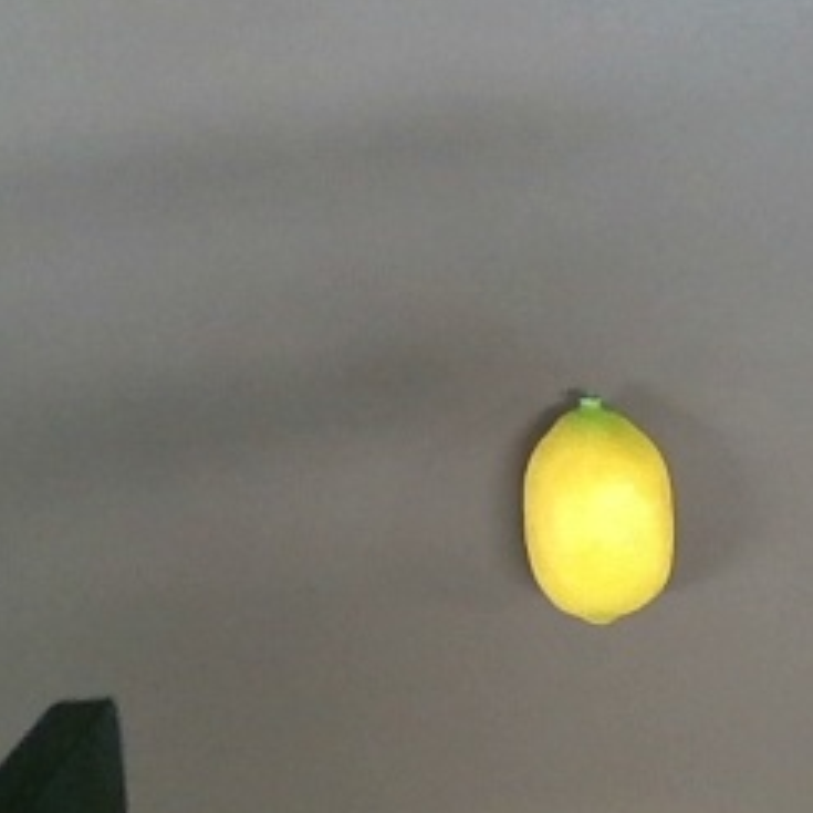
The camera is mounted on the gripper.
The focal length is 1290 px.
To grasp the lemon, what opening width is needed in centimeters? 5.8
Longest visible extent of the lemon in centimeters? 8.8
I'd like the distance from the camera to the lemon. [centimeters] 49.7
